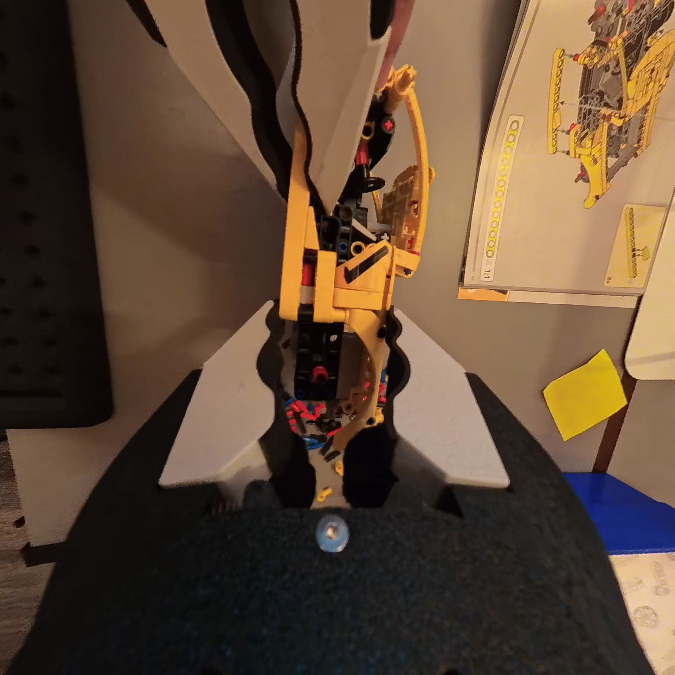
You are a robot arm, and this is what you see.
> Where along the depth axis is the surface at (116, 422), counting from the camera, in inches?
roughly 9.6 in
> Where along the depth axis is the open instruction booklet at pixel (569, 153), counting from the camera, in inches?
roughly 9.3 in
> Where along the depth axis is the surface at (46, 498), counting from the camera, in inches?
roughly 9.9 in
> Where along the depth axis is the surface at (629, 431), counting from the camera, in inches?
roughly 12.7 in
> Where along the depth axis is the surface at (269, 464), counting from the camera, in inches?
roughly 2.8 in
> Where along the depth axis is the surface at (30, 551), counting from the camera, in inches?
roughly 10.1 in
